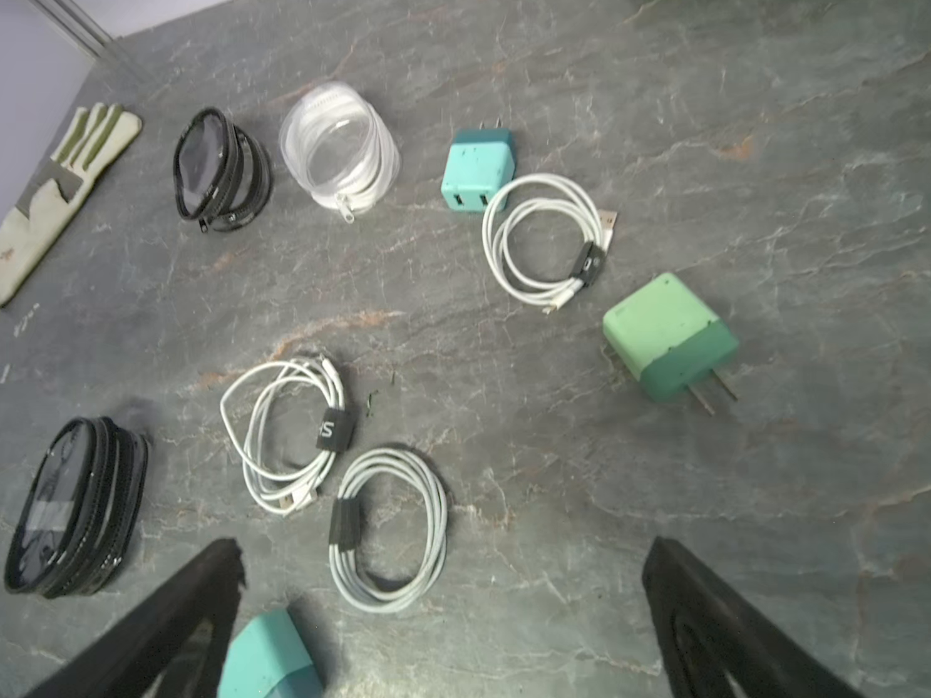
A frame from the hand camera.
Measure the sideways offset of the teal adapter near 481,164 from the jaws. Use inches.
Right: 0.9 in.
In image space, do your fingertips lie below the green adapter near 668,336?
Yes.
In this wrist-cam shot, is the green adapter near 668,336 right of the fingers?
Yes.
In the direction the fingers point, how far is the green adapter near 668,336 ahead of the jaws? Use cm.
11.2 cm.
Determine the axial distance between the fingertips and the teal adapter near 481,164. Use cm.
22.4 cm.
